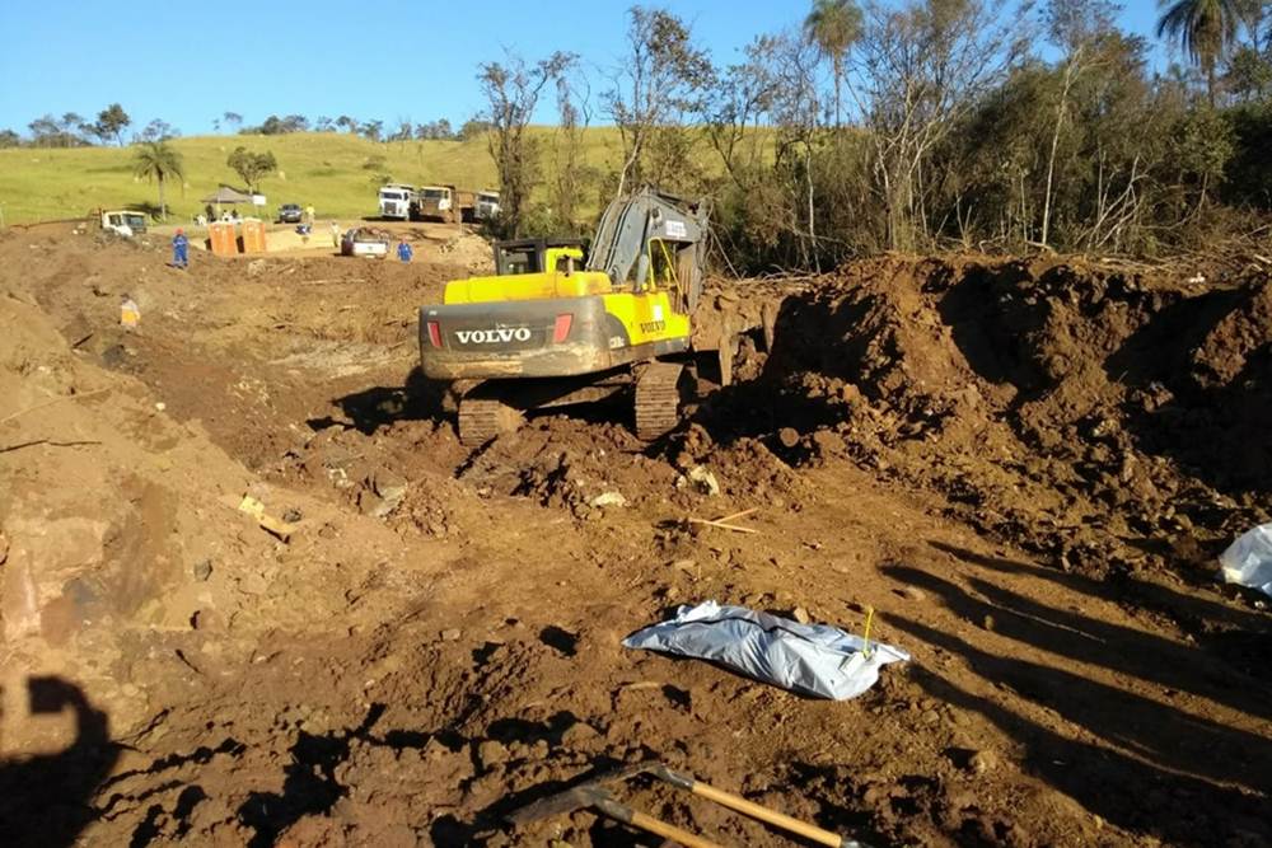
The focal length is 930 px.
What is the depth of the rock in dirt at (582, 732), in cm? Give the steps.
Opposite edges: (561, 734), (599, 734)
Real size ≈ 17.3 cm
Apparent size = 599 - 561 = 38 px
Distance from the camera = focal length * real size / apparent size = 930 * 17.3 / 38 = 423.4 cm
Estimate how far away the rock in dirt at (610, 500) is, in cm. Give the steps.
Opposite edges: (589, 502), (627, 501)
Real size ≈ 32.9 cm
Apparent size = sqrt((627 - 589)^2 + (502 - 501)^2) = 38 px
Distance from the camera = focal length * real size / apparent size = 930 * 32.9 / 38 = 805.2 cm
